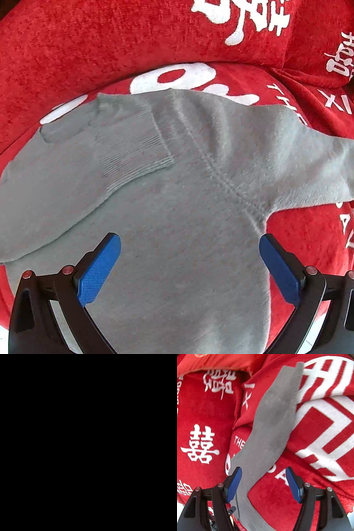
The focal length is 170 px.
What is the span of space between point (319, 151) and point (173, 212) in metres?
0.25

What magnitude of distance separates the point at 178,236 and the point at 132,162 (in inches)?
3.90

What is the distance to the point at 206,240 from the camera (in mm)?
170

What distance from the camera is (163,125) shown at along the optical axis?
8.32 inches

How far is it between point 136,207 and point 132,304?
12.2 centimetres

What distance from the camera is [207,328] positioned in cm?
12.6

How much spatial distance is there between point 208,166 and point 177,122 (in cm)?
7.1

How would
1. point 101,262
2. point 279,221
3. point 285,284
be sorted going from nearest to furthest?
1. point 285,284
2. point 101,262
3. point 279,221

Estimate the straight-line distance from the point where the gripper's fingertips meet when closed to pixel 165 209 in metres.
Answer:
0.06

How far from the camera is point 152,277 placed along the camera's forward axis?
0.542 ft

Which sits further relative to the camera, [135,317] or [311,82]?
[311,82]

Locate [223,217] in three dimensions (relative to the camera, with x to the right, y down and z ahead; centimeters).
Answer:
(5.1, 4.4, 17.7)

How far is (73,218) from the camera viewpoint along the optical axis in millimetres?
179

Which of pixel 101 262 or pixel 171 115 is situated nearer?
pixel 101 262

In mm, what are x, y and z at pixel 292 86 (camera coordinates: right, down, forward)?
(244, -201, 260)

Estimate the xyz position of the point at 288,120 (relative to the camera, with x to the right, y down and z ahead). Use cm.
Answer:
(16.3, -8.7, 20.0)

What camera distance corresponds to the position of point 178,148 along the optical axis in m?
0.20

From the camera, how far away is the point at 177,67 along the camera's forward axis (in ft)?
0.79

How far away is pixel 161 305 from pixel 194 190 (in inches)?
5.57

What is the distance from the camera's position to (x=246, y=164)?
0.19 metres

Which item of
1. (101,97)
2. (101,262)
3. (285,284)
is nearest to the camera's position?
(285,284)

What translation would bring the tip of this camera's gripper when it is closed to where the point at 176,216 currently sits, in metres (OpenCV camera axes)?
(-0.010, 0.002, 0.050)

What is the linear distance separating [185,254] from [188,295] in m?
0.05

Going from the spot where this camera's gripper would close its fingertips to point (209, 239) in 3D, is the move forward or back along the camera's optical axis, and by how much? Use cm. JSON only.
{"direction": "forward", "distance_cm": 4.2}

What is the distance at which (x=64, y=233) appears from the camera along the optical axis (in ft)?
0.58

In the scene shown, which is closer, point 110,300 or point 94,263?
point 94,263

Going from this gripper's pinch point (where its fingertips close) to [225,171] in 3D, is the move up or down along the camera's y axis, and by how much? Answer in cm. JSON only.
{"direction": "up", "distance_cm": 4.7}
